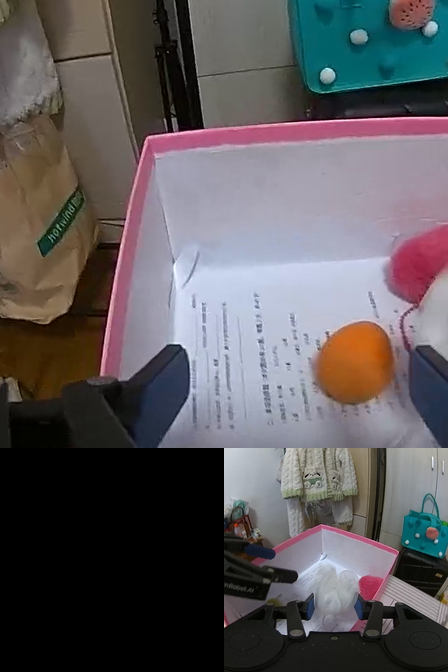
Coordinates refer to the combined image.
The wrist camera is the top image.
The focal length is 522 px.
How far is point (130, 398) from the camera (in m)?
0.112
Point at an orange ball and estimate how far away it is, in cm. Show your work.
Location: (355, 362)
Edges: (314, 377), (393, 351)
Apparent size = √((393 - 314)² + (377 - 351)²) = 83 px
True size ≈ 4.5 cm
Depth = focal length × true size / apparent size = 522 × 4.5 / 83 = 28.3 cm
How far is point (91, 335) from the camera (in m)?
1.136
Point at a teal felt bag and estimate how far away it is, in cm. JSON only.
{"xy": [382, 20], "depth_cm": 76.0}
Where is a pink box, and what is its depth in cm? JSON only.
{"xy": [131, 236], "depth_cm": 22.6}
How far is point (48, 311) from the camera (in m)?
0.953
